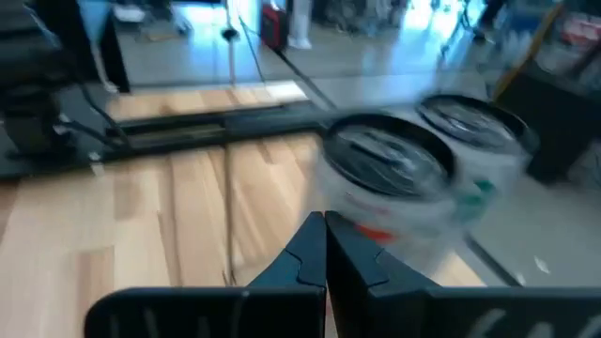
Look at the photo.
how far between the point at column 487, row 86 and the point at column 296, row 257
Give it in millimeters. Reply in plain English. The point at column 296, row 257 lies at a distance from the point at column 487, row 86 of about 3622 millimetres.
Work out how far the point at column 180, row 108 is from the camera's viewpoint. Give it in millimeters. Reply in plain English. The point at column 180, row 108 lies at roughly 501 millimetres from the camera.
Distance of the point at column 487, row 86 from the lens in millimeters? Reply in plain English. Along the camera's viewing axis, the point at column 487, row 86 is 3027 millimetres out.
